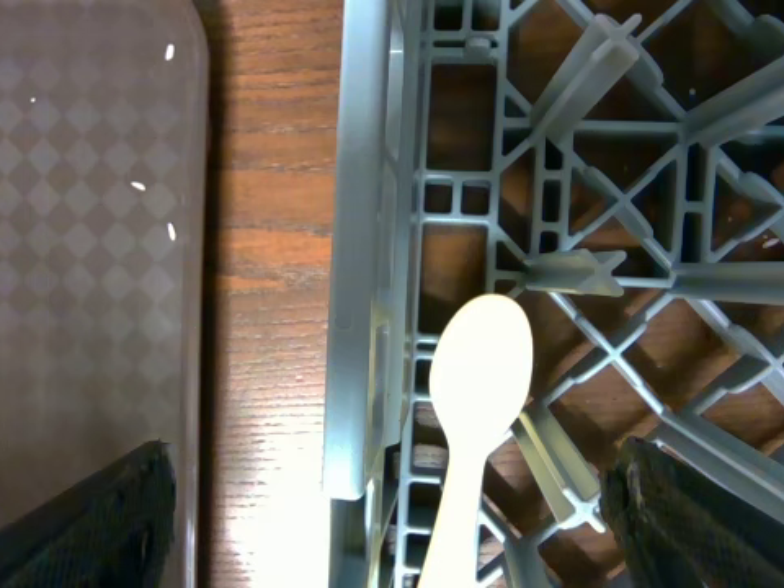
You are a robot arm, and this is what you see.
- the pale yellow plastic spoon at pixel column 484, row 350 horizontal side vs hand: right
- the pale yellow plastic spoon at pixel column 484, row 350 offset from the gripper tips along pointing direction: 0.08m
